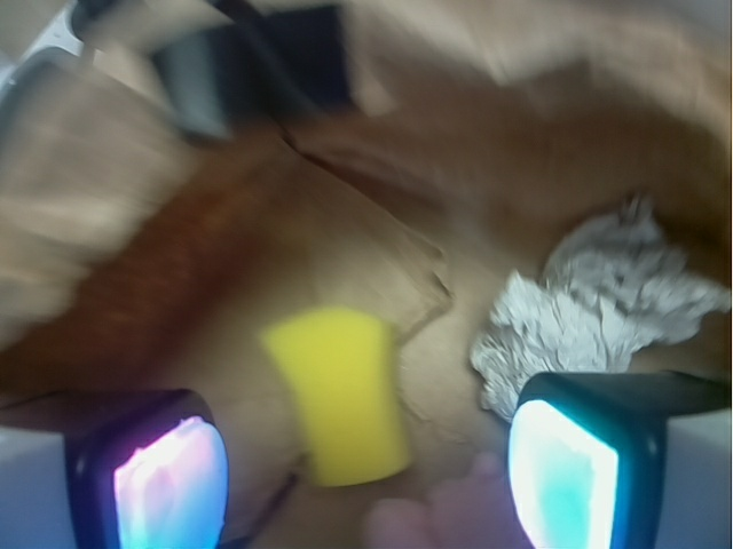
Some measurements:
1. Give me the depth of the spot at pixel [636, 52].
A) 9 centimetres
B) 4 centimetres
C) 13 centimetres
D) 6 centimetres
D)
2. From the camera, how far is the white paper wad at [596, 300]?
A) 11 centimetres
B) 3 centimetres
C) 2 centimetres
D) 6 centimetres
A)
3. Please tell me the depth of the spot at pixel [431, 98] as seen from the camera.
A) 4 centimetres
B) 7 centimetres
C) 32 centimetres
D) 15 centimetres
B)
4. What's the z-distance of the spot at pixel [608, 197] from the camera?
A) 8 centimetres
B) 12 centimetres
B)
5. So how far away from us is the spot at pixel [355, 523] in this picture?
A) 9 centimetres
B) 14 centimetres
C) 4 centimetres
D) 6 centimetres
B)
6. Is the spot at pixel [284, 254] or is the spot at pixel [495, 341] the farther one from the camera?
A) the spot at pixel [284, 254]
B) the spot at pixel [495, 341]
A)
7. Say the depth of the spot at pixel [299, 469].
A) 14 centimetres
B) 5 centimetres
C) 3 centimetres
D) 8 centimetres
A)
